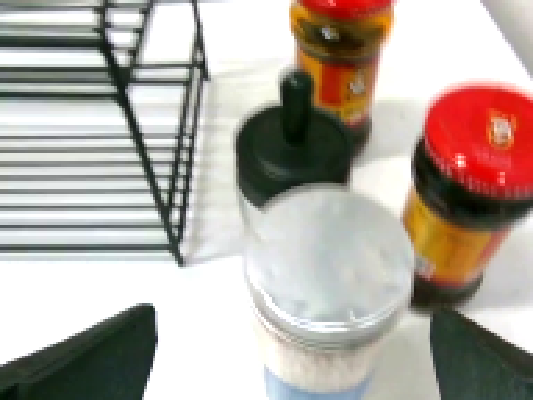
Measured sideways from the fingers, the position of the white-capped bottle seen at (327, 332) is 0.01 m right.
